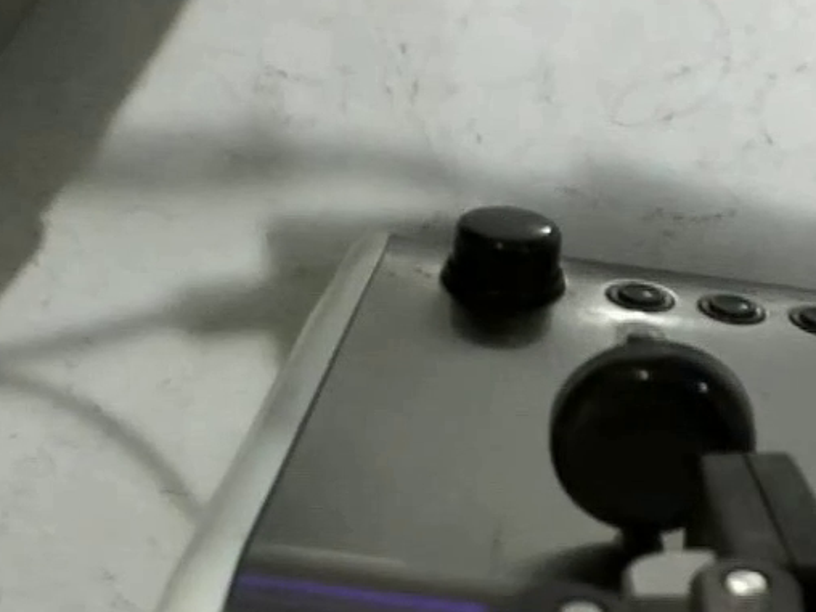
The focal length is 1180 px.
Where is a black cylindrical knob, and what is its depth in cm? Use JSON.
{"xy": [505, 259], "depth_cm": 26.7}
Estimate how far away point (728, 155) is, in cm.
31.2
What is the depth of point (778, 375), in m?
0.258
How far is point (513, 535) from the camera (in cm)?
20.4
